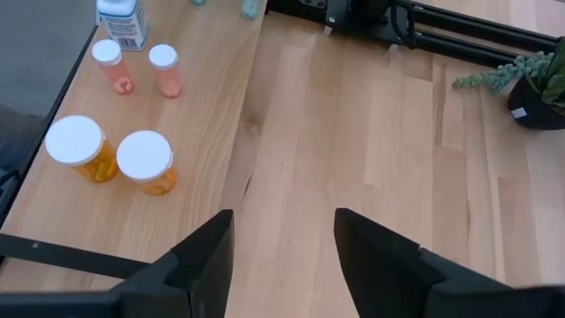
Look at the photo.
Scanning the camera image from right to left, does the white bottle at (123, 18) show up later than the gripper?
Yes

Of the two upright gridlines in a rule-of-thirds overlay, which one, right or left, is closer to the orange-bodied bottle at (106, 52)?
Left

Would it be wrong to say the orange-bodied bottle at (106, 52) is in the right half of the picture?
Yes

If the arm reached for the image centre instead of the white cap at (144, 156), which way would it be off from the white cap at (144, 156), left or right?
Right

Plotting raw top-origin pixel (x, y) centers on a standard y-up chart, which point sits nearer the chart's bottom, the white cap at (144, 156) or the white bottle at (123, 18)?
The white bottle

